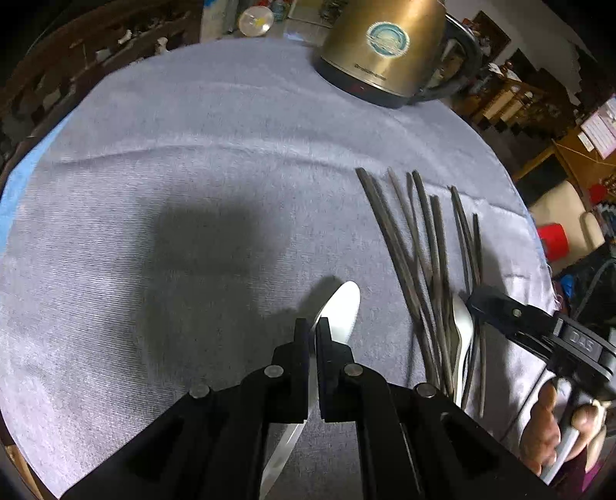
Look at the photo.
In this photo, does the spot at [173, 81] lie less than 0.08 meters from the point the shot was taken from? Answer yes or no. -> no
Which is nearest the camera out of the spot at [482, 172] and the spot at [276, 333]? -> the spot at [276, 333]
Between the spot at [221, 305] and the spot at [494, 251], which is at greater depth? -> the spot at [494, 251]
Please report the distance between the lens and the spot at [133, 184]. -> 0.132 meters
Please compute the straight-line distance between the spot at [221, 305] and the spot at [276, 333]. -> 0.035 meters
How much distance separates the camera from the spot at [287, 170]? -> 0.173 meters
What is the Euclidean distance between the spot at [173, 81] and the spot at [494, 251]? -> 0.444 meters
